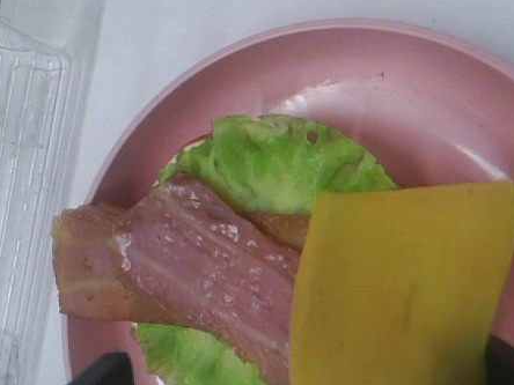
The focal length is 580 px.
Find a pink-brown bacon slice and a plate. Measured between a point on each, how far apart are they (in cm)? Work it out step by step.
Pink-brown bacon slice: pixel (193, 256), depth: about 21.0 cm
Plate: pixel (443, 112), depth: about 20.1 cm
Offset across the image: about 10.1 cm
Depth offset = 21.0 - 20.1 = 0.9 cm
Straight-line distance = sqrt(offset across the image^2 + depth offset^2) = sqrt(10.1^2 + 0.9^2) = 10.1 cm
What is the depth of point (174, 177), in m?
0.212
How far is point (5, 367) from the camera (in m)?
0.283
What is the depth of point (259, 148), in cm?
20.3
